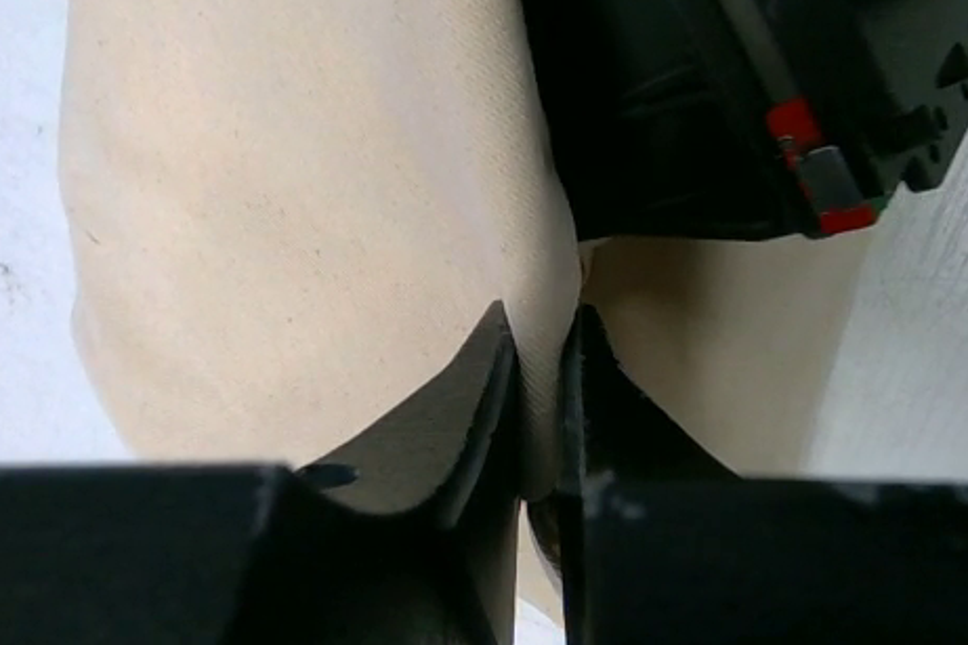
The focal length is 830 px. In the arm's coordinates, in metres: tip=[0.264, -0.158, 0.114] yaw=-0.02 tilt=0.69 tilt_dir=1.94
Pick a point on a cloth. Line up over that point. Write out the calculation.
Cloth: at (307, 164)
Spot straight below the gripper: (671, 203)
Offset right in the picture ≈ -0.104 m
Offset up in the picture ≈ 0.010 m
Picture right, in the arm's axes = (cos(yaw), sin(yaw)) = (cos(-0.02), sin(-0.02)) = (1.000, -0.020)
Picture up, in the arm's axes = (-sin(yaw), cos(yaw)) = (0.020, 1.000)
Move = offset right × picture right + offset up × picture up = -0.104 × (1.000, -0.020) + 0.010 × (0.020, 1.000) = (-0.104, 0.012) m
New position = tip + move = (0.264, -0.158) + (-0.104, 0.012) = (0.160, -0.146) m
Distance to move = √((-0.104)² + 0.012²) = 0.105 m
Lined up to begin with (within 0.02 m)? 0.105 ≥ 0.02, so no
